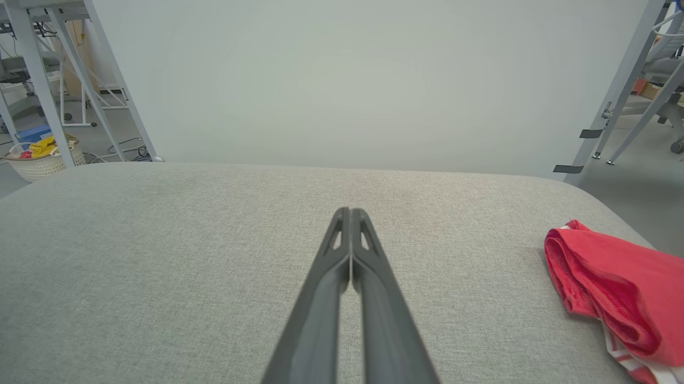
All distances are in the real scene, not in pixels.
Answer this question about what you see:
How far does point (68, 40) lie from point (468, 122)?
1655mm

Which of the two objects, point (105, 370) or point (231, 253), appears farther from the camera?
point (231, 253)

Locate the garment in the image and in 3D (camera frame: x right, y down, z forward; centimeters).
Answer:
(609, 290), at (24.1, 9.0, 22.4)

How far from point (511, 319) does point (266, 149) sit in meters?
0.669

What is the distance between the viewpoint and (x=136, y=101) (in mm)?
734

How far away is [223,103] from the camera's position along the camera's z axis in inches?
27.03

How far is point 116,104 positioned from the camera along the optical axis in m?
2.285

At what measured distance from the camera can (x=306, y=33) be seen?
1.831 feet

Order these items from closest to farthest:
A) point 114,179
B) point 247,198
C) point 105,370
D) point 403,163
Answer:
1. point 105,370
2. point 247,198
3. point 114,179
4. point 403,163

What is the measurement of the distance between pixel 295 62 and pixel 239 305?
0.532m

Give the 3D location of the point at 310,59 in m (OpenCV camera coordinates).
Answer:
(-0.069, -0.294, 0.587)

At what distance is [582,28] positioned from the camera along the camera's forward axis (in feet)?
1.527

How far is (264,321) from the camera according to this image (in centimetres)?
23.6

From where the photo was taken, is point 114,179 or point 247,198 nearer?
point 247,198

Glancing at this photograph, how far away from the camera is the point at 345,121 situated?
0.655 meters

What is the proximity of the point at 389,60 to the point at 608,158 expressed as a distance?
1.699 m

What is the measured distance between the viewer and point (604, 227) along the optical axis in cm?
34.2

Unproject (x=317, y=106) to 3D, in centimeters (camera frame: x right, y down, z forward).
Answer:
(-5.9, -20.6, 64.5)
